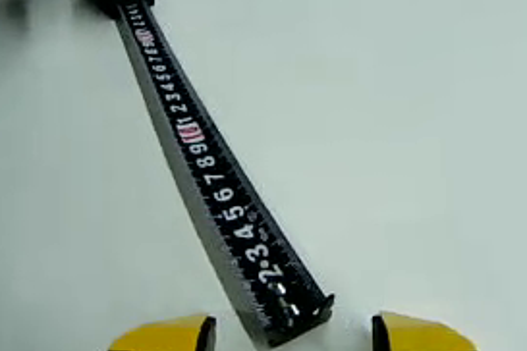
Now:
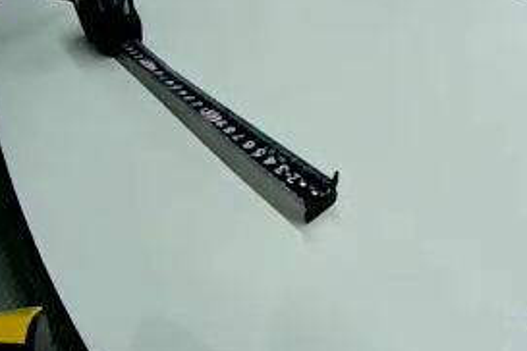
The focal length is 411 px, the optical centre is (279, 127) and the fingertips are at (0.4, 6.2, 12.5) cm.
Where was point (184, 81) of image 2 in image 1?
[176, 69]
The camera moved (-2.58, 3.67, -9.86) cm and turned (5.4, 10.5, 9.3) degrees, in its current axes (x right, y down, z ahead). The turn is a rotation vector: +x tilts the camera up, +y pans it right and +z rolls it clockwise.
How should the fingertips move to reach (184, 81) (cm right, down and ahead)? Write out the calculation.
In image 1: (176, 69)
Lens distortion: small
With the camera's turn undone = (176, 69) rotated by (-5.4, -10.5, -9.3) degrees = (87, 130)
Shift in x = 87 - 184 = -97 px
Pixels from centre = 87 - 279 = -192 px
Depth = (focal length * move right - pixels from centre * move ahead) / shift = (411 * (-2.58) - (-192) * (-9.86)) / (-97) = (-1060.38 - 1893.12) / (-97) = -2953.5 / (-97) = 30.4 cm
Right of the camera ~ -7.2 cm
Down from the camera ~ -3.5 cm
Offset = (right, down, depth) - fingertips = (-7.2, -3.5, 30.4) - (0.4, 6.2, 12.5) = (-7.6, -9.7, 17.9) cm
Would the fingertips close on that exact spot? no
